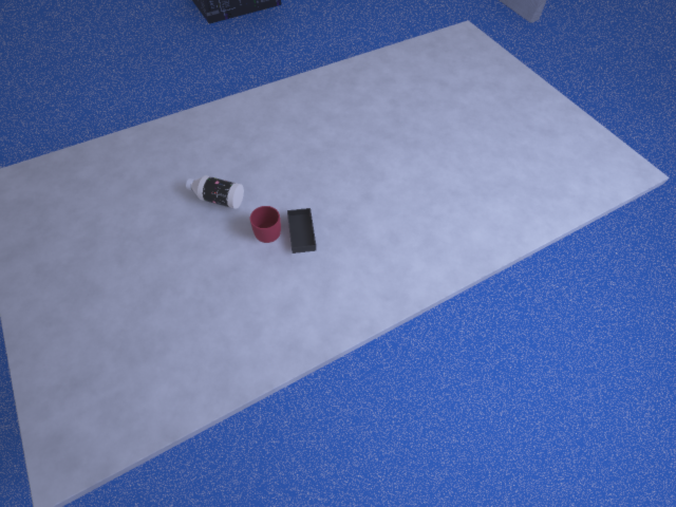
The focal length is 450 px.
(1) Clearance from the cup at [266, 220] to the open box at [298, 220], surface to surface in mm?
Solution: 20 mm
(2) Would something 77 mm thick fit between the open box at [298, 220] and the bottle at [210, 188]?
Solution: Yes
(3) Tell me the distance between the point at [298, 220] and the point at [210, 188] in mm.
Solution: 239 mm
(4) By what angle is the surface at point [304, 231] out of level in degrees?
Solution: 0 deg
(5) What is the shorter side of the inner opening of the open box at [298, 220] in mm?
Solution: 56 mm
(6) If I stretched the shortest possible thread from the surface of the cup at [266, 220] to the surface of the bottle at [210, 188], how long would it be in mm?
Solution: 72 mm
